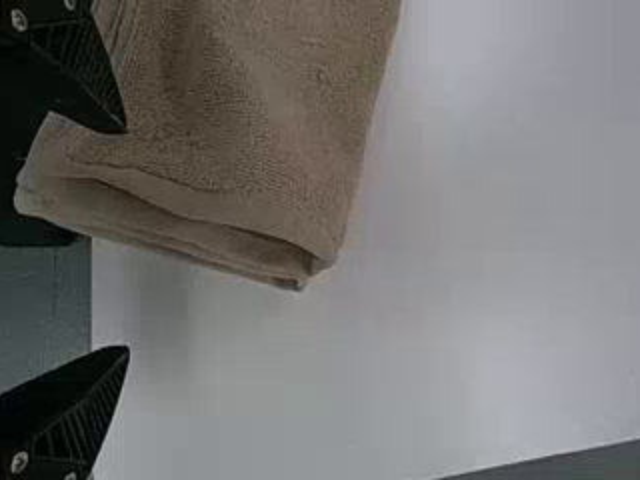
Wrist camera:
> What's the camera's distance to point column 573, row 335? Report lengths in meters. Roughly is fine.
0.31
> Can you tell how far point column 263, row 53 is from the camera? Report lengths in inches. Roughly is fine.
10
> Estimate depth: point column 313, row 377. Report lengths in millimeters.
247
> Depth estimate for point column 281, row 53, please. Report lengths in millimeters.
257
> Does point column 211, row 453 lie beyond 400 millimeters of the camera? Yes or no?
no
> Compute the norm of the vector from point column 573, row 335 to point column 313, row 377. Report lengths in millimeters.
193
